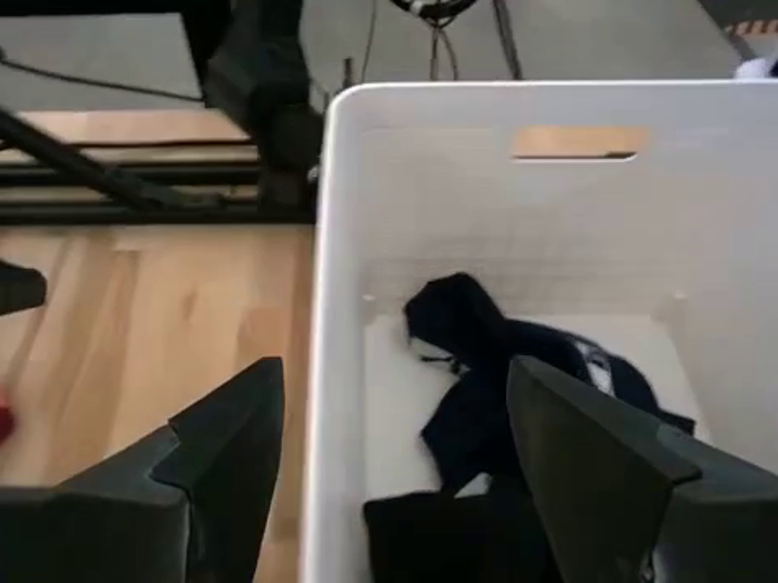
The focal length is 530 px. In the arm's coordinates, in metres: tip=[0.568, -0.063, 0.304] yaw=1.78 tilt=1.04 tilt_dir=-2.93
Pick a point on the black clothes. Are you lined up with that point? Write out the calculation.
Black clothes: pixel (470, 423)
Where the gripper would land if it went straight down: below the picture
Offset right in the picture ≈ 0.072 m
Offset up in the picture ≈ 0.103 m
Picture right, in the arm's axes = (cos(yaw), sin(yaw)) = (cos(1.78), sin(1.78)) = (-0.208, 0.978)
Picture up, in the arm's axes = (-sin(yaw), cos(yaw)) = (-0.978, -0.208)
Move = offset right * picture right + offset up * picture up = 0.072 * (-0.208, 0.978) + 0.103 * (-0.978, -0.208) = (-0.116, 0.049) m
New position = tip + move = (0.568, -0.063) + (-0.116, 0.049) = (0.452, -0.014) m
Length of the move = sqrt((-0.116)^2 + 0.049^2) = 0.126 m
Lined up (within 0.02 m)? 0.126 >= 0.02, so no
